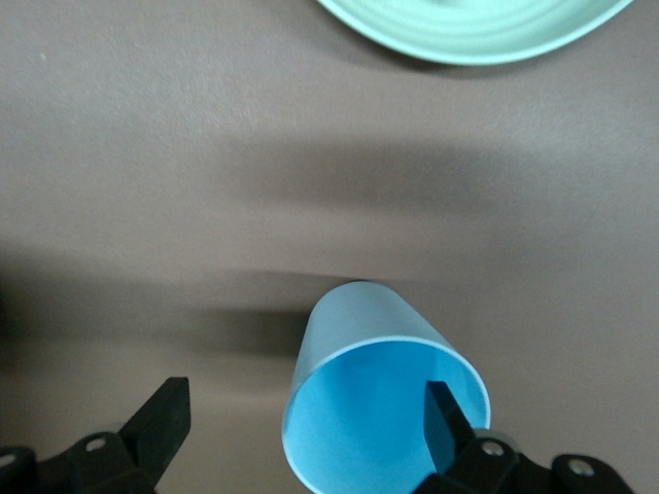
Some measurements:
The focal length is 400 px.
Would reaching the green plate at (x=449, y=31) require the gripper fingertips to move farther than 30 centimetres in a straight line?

No

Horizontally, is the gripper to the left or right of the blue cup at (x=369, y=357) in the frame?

Left

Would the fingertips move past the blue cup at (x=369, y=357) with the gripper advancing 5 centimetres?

No

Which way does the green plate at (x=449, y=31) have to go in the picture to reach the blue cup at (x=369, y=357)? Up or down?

Down

